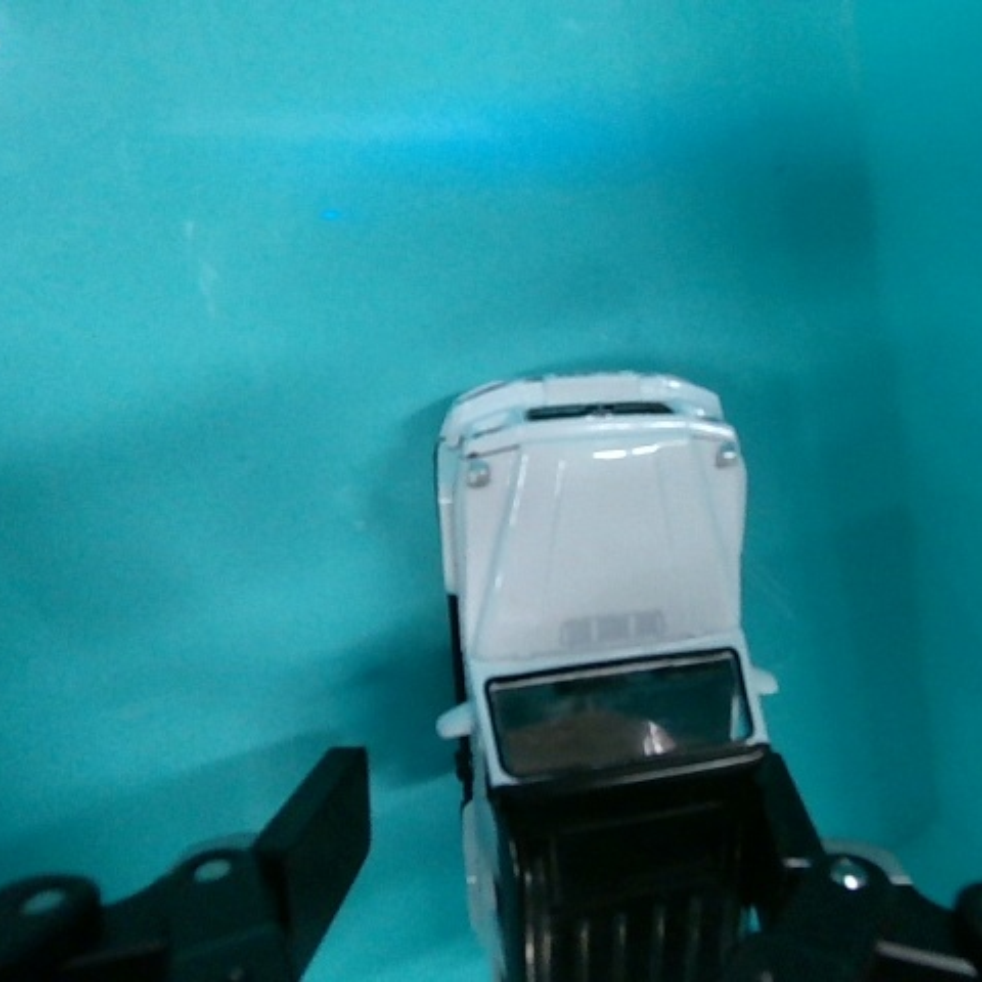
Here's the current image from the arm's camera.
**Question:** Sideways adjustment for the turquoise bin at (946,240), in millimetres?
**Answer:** 70 mm to the right

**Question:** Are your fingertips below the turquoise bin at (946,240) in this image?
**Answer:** yes

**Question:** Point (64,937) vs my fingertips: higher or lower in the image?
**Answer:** lower

